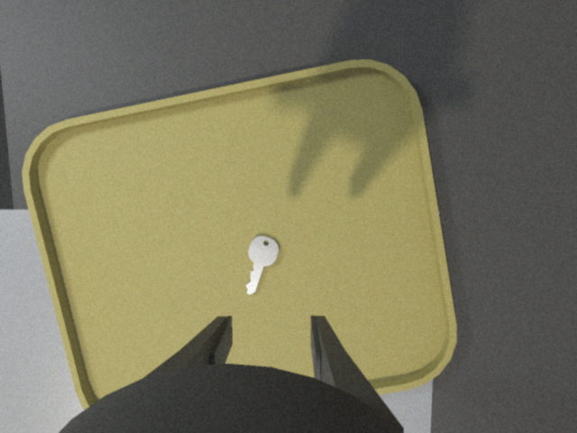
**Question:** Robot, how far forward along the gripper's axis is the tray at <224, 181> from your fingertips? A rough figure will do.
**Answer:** The tray at <224, 181>: 10 centimetres.

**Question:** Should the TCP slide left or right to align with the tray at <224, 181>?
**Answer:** Going by the photo, left.

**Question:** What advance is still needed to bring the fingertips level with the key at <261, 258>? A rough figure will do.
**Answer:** Close to 10 centimetres.

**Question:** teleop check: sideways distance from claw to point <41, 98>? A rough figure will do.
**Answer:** Around 17 centimetres left.

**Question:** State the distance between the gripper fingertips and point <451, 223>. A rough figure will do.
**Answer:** Looks like 17 centimetres.

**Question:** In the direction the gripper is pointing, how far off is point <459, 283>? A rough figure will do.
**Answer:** 10 centimetres from the fingertips.

